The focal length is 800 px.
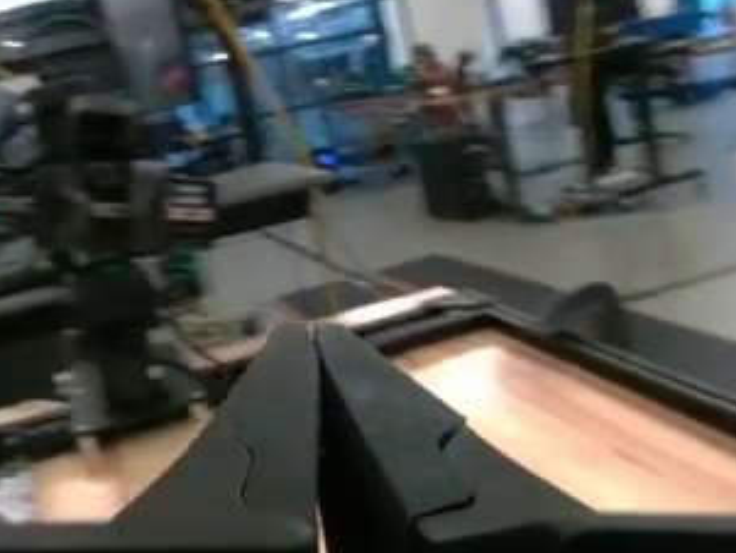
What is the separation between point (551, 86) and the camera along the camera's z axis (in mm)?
4889

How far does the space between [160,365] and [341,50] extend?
4921 mm

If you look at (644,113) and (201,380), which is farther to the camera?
(644,113)

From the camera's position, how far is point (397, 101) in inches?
216.05

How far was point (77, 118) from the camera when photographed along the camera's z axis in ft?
1.862

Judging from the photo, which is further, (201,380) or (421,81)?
(421,81)

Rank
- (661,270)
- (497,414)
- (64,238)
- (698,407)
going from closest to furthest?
(64,238) < (698,407) < (497,414) < (661,270)

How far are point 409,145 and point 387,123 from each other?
0.241m

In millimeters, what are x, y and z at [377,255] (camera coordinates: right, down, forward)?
(38, -126, 4650)

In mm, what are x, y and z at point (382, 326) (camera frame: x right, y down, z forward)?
(12, 52, 859)

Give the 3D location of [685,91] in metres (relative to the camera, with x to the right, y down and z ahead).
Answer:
(1.954, -1.165, 5.216)

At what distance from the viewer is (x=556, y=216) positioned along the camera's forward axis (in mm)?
4781

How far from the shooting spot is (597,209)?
4752mm

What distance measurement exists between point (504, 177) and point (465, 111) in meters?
0.559

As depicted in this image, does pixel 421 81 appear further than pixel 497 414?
Yes

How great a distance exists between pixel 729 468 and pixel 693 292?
2955 millimetres

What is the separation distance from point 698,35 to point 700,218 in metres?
1.466

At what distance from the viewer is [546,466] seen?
0.562m

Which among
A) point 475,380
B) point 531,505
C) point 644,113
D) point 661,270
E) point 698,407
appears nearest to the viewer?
point 531,505

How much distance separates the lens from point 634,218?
14.820 feet

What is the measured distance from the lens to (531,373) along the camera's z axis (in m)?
0.712

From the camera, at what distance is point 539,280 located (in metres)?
3.753

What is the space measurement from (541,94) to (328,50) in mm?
1454
